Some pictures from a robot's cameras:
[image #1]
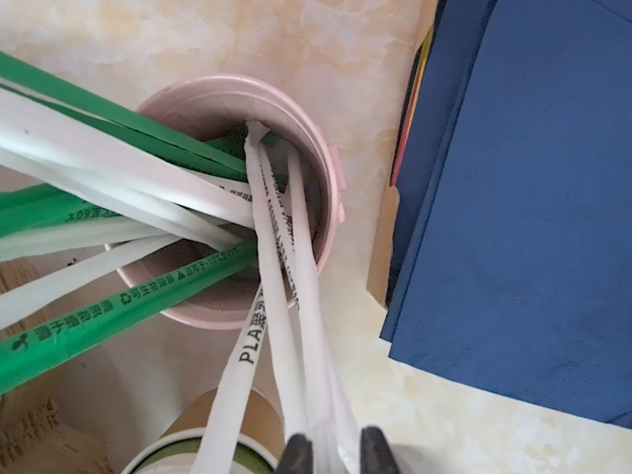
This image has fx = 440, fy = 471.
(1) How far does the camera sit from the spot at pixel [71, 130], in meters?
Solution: Looks like 0.128 meters.
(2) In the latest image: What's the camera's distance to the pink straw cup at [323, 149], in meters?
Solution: Roughly 0.177 meters.
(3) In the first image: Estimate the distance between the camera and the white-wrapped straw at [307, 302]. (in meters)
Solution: It's roughly 0.145 meters from the lens.
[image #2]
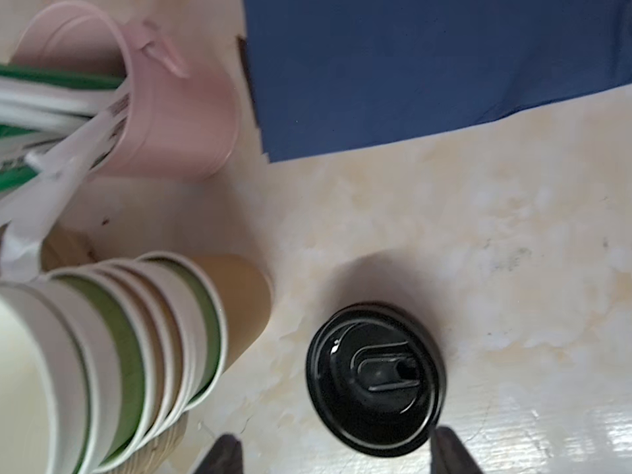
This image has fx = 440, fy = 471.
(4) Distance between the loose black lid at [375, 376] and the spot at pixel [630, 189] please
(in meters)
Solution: I get 0.191 meters.
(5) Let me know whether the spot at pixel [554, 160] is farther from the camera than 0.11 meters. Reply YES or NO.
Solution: YES
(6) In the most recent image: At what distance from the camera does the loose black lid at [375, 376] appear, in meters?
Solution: It's 0.300 meters away.
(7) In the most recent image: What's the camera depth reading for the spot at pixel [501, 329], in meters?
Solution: Maybe 0.288 meters.
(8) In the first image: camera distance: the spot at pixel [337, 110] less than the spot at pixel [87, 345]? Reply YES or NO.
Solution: NO
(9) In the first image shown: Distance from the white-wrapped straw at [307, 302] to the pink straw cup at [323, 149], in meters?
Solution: 0.062 meters or so.
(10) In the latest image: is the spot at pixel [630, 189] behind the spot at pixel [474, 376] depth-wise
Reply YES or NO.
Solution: NO
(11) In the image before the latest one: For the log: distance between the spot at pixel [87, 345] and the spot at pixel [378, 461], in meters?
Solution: roughly 0.102 meters
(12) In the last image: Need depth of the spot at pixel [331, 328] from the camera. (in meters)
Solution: 0.294 meters, roughly.
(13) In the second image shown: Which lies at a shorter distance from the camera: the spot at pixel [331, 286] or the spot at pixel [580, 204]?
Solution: It looks like the spot at pixel [580, 204] is nearer.
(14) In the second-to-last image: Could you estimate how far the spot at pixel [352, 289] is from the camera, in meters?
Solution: 0.296 meters.
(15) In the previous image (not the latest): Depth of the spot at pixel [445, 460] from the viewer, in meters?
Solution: Looks like 0.302 meters.
